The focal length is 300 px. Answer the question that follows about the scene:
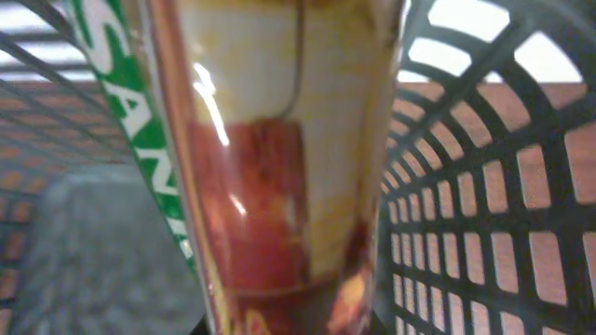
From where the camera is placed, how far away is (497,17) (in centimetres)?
10.6

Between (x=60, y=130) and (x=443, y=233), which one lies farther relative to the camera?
(x=60, y=130)

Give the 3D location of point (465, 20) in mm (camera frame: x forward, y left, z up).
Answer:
(113, -64, 55)

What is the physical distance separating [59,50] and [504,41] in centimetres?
18.9

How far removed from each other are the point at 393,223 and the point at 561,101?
0.183m

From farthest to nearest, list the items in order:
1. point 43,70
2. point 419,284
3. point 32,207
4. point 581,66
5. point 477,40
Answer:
point 32,207, point 419,284, point 43,70, point 477,40, point 581,66

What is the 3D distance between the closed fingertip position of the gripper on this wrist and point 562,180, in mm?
101

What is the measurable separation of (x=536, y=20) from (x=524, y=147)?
0.049 meters

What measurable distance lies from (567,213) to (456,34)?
77mm

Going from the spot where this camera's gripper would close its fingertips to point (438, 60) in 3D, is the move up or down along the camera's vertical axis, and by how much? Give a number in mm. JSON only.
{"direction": "up", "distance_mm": 83}

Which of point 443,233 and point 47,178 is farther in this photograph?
point 47,178

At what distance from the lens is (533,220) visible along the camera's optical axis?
0.120 metres

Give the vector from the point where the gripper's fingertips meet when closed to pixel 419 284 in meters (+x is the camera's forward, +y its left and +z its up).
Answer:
(0.125, -0.091, -0.051)

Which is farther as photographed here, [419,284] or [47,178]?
[47,178]

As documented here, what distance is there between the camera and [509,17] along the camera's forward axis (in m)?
0.104

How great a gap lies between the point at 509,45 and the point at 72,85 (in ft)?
0.691

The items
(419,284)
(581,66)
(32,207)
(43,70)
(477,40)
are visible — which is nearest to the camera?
(581,66)

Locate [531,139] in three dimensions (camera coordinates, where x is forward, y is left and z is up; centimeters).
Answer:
(12.0, -9.4, 1.1)

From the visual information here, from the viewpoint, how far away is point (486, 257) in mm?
148

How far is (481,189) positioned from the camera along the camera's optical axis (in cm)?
15.1

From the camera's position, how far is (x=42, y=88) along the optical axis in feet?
0.557

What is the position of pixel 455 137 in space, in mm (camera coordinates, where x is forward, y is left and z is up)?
(163, -87, 16)

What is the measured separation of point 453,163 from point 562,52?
8.0cm

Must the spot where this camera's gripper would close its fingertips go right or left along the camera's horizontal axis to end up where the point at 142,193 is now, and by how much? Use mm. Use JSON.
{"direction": "left", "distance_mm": 159}

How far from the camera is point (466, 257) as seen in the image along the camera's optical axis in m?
0.164

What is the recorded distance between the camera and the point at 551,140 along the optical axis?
111 mm

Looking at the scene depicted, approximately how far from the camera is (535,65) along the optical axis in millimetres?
110
